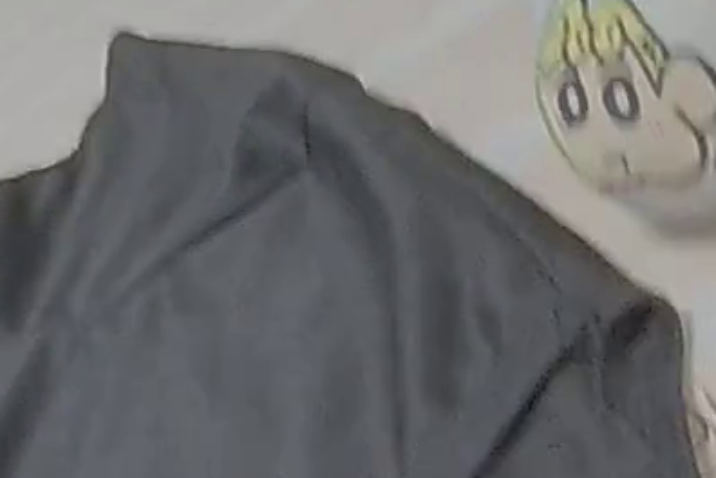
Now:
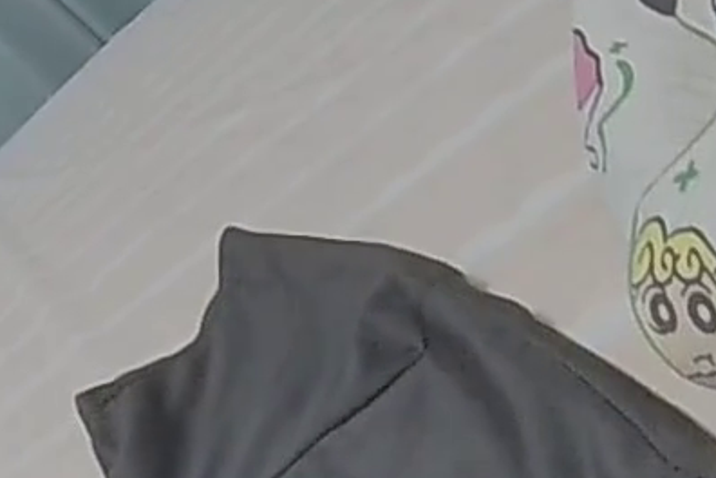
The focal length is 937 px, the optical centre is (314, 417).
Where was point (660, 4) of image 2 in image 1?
out of view
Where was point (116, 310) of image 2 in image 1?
[3, 122]
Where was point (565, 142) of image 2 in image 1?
out of view
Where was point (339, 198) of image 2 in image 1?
[245, 7]
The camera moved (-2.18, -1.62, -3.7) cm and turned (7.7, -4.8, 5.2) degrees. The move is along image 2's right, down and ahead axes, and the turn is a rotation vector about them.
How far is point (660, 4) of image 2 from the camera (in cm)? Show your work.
Same point in image 1: out of view, so can't triangulate
Depth by eye ≈ 24.6 cm
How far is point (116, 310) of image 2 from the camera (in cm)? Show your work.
Same point in image 1: (3, 122)
Lens distortion: too large to triangulate
Depth by eye ≈ 55.9 cm
